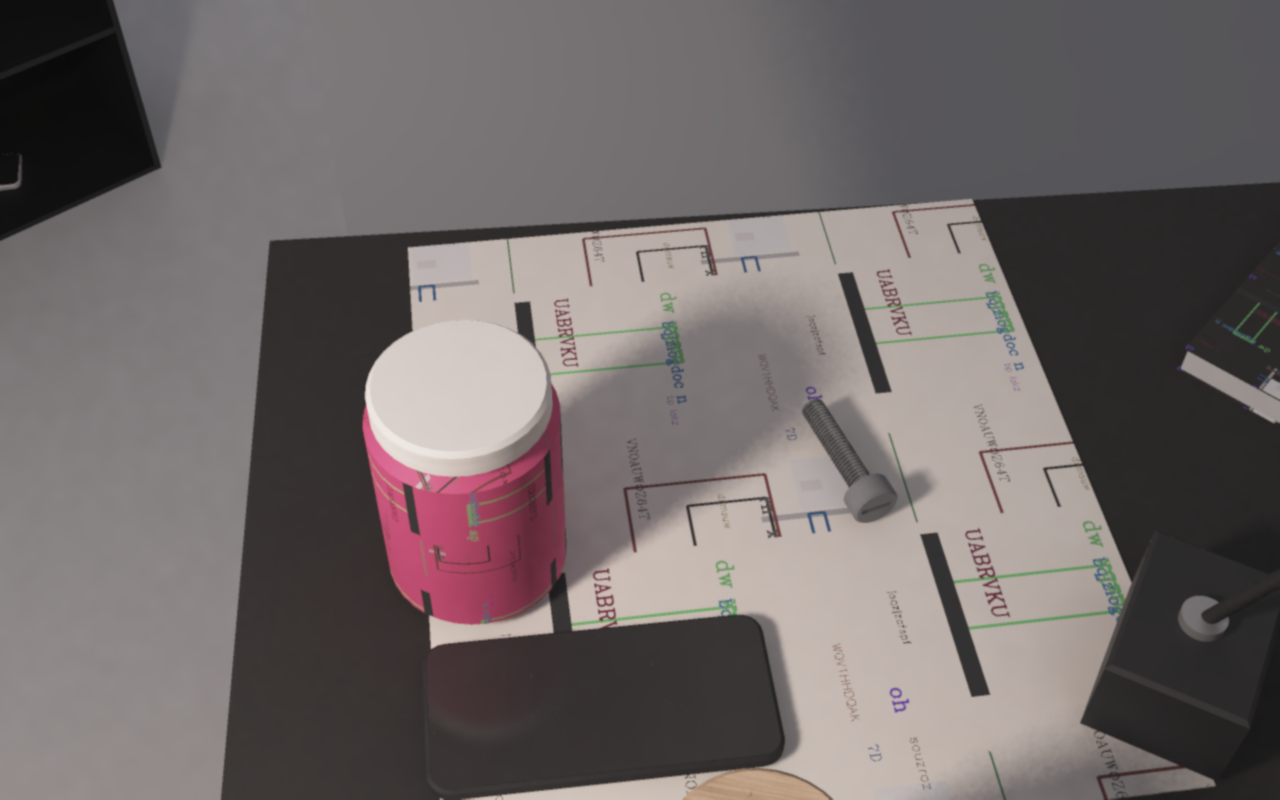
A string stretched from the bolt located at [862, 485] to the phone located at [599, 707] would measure 6.4 in.
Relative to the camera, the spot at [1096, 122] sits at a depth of 51.9 in.
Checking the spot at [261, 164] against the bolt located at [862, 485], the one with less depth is the bolt located at [862, 485].
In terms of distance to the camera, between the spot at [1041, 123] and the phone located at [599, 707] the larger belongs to the spot at [1041, 123].
